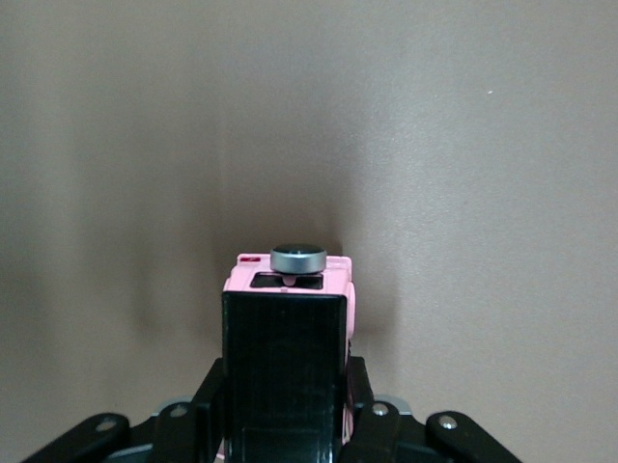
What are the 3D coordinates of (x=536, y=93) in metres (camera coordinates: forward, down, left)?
(0.156, -0.060, -0.095)

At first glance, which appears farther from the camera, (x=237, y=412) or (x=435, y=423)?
(x=237, y=412)

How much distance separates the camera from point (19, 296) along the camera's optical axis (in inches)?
6.95

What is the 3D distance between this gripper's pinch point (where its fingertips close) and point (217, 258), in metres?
0.061

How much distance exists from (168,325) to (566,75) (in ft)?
0.678

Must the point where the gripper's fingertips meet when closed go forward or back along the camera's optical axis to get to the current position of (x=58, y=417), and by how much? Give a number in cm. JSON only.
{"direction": "forward", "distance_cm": 2.0}

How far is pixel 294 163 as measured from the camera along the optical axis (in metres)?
0.164

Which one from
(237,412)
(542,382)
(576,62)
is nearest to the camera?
(237,412)

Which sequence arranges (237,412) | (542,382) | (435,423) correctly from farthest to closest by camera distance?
(542,382) → (237,412) → (435,423)

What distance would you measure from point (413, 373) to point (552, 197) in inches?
3.97

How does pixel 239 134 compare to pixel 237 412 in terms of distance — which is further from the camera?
pixel 239 134

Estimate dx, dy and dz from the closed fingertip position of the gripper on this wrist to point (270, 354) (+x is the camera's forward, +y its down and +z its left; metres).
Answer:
(-0.038, -0.022, 0.004)

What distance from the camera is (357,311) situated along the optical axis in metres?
0.172

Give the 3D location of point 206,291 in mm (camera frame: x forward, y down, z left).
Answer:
(173, 26, 49)

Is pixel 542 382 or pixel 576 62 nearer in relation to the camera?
pixel 576 62

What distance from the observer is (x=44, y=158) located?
0.548ft

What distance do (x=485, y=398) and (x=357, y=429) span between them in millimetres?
105

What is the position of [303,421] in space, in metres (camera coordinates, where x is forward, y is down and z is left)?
(0.128, 0.064, 0.003)

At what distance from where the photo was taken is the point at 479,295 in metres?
0.169

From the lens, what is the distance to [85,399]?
7.20 inches

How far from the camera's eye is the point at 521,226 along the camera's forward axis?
16.4cm

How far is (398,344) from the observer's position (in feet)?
0.570

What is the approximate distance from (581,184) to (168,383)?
0.688ft

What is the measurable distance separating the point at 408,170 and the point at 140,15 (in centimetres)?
13.2

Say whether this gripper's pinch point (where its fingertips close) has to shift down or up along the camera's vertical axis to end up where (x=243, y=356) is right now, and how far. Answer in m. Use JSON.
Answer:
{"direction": "up", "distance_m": 0.021}

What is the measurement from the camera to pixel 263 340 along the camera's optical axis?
12.5 centimetres

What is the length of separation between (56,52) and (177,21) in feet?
0.179
